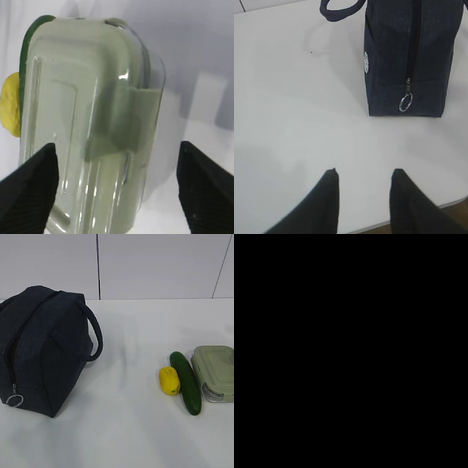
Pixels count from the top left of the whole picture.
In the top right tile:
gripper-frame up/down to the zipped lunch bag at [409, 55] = Up 27 mm.
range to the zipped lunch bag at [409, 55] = 366 mm.
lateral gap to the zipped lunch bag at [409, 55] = Right 66 mm.
